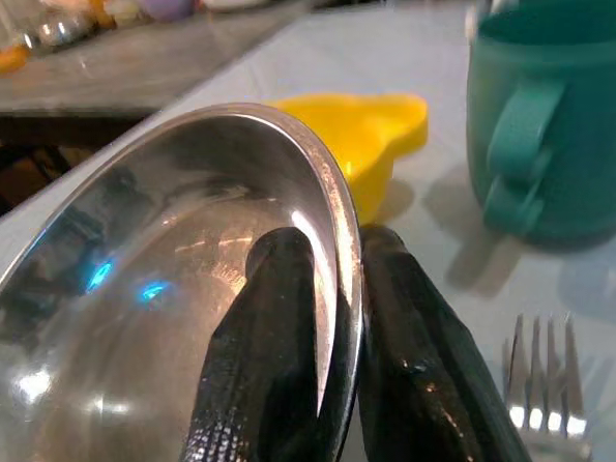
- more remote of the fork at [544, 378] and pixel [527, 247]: Pixel [527, 247].
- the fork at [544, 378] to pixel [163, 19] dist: 39.1 inches.
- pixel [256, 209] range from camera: 5.9 inches.
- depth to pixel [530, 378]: 5.4 inches.
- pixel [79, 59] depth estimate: 32.4 inches.
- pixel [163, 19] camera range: 35.4 inches.
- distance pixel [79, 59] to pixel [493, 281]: 35.8 inches.
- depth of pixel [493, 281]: 6.9 inches.
